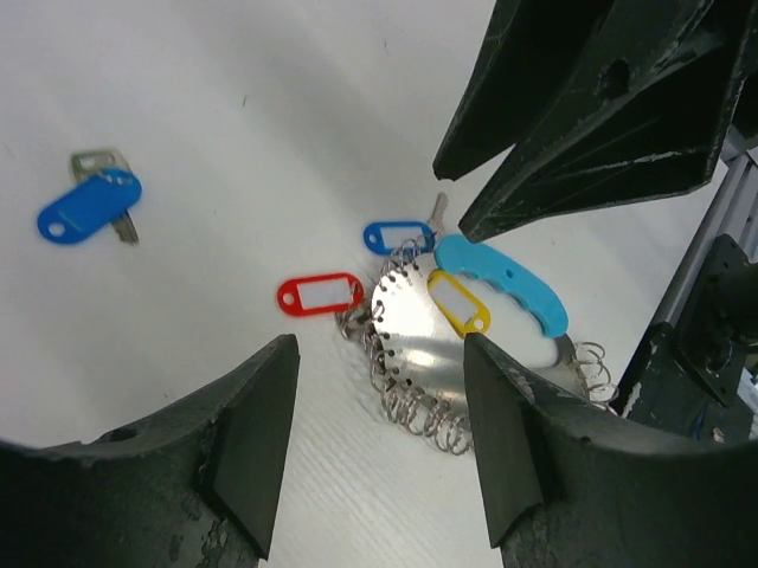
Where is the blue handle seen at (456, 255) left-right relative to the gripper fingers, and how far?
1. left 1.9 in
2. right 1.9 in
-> 2.
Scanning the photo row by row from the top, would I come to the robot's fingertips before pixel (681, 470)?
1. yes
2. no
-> 1.
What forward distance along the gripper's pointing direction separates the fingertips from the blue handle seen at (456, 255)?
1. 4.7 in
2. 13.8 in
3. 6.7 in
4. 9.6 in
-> 1.
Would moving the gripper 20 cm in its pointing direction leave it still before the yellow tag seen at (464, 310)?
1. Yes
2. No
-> 2.
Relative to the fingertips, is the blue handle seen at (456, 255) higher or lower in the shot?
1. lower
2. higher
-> 2.
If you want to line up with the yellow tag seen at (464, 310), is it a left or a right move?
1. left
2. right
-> 2.
